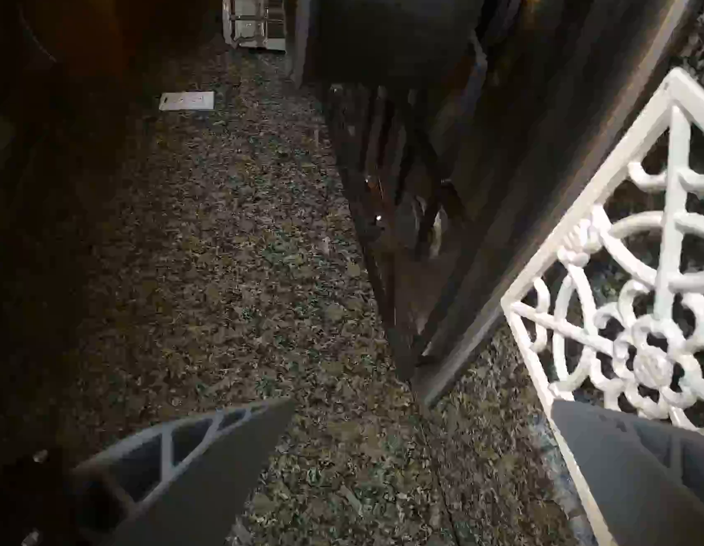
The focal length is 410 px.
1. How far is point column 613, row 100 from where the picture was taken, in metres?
0.172 meters or so.
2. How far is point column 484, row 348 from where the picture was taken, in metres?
0.324 meters or so.
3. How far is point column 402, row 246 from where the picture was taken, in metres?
0.426 meters or so.
